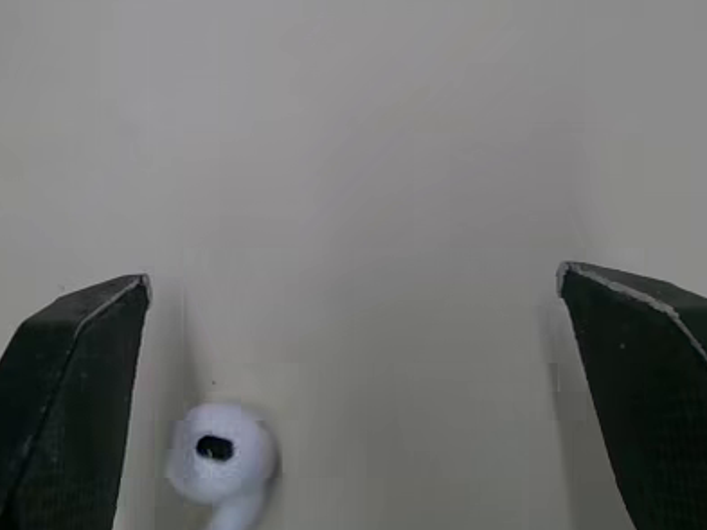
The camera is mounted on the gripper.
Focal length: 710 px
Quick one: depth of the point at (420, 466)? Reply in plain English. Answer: Relative to the camera, the point at (420, 466) sits at a depth of 12 centimeters.
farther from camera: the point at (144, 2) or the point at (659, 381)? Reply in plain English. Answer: Checking the point at (144, 2) against the point at (659, 381), the farther from the camera turns out to be the point at (144, 2).
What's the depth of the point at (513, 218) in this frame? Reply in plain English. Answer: The depth at the point at (513, 218) is 12 centimeters.
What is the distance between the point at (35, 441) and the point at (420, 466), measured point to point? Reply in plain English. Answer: Straight-line distance, the point at (35, 441) to the point at (420, 466): 7 centimeters.
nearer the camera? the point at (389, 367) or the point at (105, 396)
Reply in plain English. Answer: Looking at the point at (389, 367) and the point at (105, 396), the camera sits closer to the point at (105, 396).
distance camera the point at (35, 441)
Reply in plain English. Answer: Relative to the camera, the point at (35, 441) sits at a depth of 6 centimeters.
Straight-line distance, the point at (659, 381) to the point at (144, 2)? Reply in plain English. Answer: Going straight from the point at (659, 381) to the point at (144, 2) covers 10 centimeters.
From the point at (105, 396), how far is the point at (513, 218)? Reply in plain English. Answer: The vector from the point at (105, 396) to the point at (513, 218) has a length of 7 centimeters.
